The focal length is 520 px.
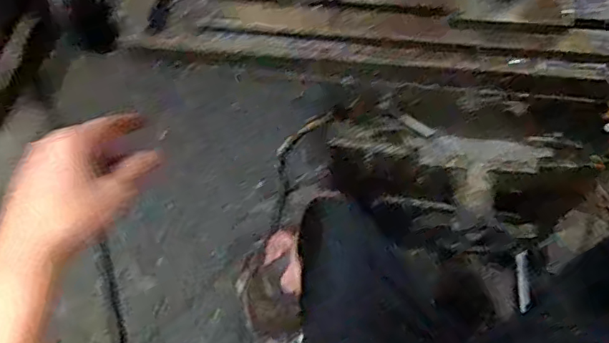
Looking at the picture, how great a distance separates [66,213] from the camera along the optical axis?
0.369 m

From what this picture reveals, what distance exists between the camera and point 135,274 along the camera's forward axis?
139.4cm

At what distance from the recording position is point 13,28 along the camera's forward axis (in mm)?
1577

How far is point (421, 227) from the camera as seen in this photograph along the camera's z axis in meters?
0.680

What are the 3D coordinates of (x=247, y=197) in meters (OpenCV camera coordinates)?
(-0.143, 0.064, 1.443)

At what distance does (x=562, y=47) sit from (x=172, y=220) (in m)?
1.139

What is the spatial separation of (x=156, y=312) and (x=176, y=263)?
0.395 ft

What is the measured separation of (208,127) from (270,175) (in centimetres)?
22.0

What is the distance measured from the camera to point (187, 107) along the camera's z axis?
4.821 ft

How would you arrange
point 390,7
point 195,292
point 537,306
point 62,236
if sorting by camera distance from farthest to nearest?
point 195,292
point 537,306
point 390,7
point 62,236

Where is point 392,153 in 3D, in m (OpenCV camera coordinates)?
(0.123, -0.025, 0.705)

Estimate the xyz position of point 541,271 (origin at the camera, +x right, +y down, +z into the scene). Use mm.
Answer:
(306, 129, 648)

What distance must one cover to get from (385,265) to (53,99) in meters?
1.223

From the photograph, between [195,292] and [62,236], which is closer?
[62,236]

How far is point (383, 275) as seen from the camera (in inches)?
27.48

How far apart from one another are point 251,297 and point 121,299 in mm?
409

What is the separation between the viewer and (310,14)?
0.570 metres

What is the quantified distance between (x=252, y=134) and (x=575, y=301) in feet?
3.327

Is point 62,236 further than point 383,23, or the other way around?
point 383,23

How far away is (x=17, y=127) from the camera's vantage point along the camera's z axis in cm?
155.6

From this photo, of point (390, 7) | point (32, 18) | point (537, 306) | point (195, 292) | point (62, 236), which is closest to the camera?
point (62, 236)

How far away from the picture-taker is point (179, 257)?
4.666 ft
